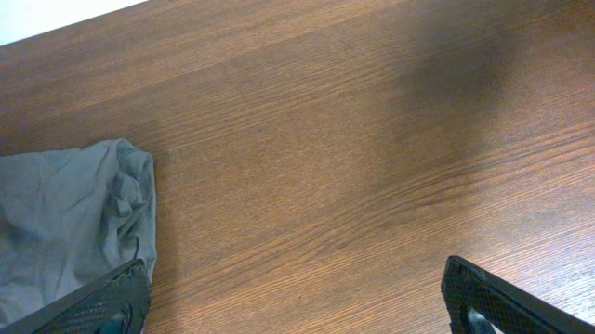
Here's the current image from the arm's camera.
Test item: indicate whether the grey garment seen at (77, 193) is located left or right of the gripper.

left

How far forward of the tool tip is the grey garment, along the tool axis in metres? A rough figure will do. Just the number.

0.18

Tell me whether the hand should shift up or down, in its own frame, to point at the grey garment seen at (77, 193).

down

